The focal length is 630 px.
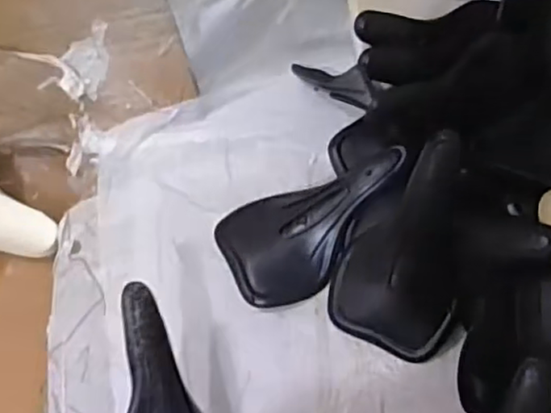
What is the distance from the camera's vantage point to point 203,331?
0.639m

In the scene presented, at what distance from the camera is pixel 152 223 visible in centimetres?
71.4

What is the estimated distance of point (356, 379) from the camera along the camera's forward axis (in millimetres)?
598

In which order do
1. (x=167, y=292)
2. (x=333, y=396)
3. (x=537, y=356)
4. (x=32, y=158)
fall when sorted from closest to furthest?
(x=537, y=356) → (x=333, y=396) → (x=167, y=292) → (x=32, y=158)

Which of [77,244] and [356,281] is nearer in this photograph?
[356,281]

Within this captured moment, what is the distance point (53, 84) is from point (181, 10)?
18.7cm

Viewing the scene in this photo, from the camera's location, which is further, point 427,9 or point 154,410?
point 427,9

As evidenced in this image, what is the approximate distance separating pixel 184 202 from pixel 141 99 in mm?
134

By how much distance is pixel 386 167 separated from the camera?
62.0 centimetres

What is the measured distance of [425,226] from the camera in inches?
22.03

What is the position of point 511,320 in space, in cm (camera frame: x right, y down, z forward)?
(20.3, 9.8, 53.4)

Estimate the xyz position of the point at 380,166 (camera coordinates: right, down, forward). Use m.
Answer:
(0.105, -0.040, 0.623)

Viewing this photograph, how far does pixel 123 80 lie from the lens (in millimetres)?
739

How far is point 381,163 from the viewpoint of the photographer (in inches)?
24.53

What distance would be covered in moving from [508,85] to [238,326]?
35.0 centimetres

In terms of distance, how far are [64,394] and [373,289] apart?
0.337m

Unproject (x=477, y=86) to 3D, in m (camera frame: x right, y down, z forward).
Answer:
(0.187, -0.111, 0.571)

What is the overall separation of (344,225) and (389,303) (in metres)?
0.096

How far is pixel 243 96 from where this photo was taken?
29.74 inches

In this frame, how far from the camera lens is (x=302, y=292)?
631 mm

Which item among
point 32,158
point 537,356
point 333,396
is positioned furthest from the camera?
point 32,158

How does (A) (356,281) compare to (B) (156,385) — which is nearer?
(B) (156,385)

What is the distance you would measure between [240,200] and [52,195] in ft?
0.956
